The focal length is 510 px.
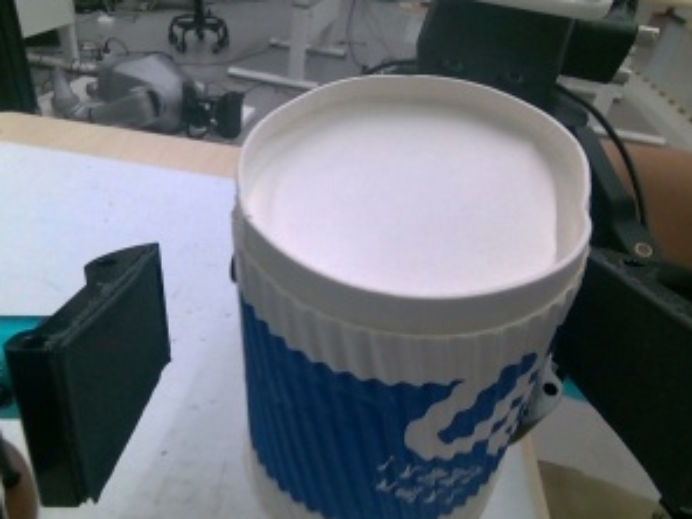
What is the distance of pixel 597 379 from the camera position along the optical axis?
0.092 metres

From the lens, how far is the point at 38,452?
0.066 m

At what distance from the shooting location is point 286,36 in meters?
3.562

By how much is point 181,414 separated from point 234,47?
329.8 centimetres

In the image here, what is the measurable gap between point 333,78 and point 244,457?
2.801 metres

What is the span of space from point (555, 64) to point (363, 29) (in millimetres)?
3818

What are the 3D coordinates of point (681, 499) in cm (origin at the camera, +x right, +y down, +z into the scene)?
(4.8, 3.5, 7.5)

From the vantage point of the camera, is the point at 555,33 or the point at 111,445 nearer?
the point at 111,445

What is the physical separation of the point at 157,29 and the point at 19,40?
7.559 feet

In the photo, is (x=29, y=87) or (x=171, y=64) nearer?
(x=29, y=87)

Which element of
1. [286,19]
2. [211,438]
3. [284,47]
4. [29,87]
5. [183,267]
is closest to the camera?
[211,438]

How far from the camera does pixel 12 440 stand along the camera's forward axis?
256mm

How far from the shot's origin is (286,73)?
292.6 centimetres

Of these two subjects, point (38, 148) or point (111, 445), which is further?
point (38, 148)

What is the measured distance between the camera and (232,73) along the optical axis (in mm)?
2752

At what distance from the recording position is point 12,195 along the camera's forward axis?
0.435 meters

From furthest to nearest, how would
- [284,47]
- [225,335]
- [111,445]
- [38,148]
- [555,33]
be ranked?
[284,47]
[38,148]
[225,335]
[555,33]
[111,445]

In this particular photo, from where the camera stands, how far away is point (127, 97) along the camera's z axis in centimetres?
179.8

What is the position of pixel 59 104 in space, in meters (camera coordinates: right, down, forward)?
(-1.121, -0.609, 1.919)

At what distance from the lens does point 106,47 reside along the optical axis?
8.745 feet

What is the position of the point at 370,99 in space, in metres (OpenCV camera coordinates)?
(0.005, -0.032, 0.102)

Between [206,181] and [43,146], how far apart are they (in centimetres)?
19.4
